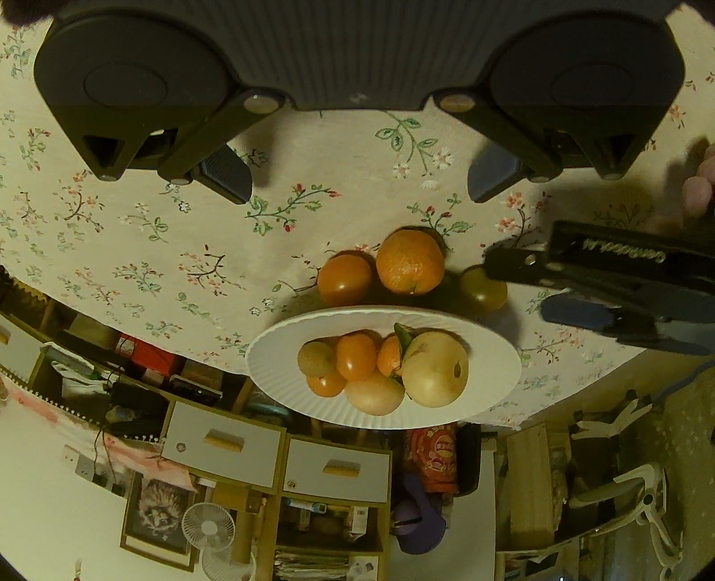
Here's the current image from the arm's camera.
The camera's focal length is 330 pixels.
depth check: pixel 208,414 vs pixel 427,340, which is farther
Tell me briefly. For pixel 208,414 versus pixel 427,340, the deeper object is pixel 208,414.
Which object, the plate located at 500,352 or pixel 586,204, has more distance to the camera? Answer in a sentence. Between the plate located at 500,352 and pixel 586,204, the more distant from the lens is the plate located at 500,352.
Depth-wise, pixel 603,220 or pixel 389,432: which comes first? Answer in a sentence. From the camera's viewpoint, the closer of pixel 603,220 and pixel 389,432 is pixel 603,220.
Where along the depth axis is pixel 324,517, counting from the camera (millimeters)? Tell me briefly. The photo places pixel 324,517 at a depth of 964 millimeters.
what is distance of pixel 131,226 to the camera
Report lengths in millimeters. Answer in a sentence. By my estimate, pixel 131,226 is 188 millimeters from the camera.
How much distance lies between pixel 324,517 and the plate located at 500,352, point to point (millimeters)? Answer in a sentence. The plate located at 500,352 lies at a distance from pixel 324,517 of about 1130 millimeters.
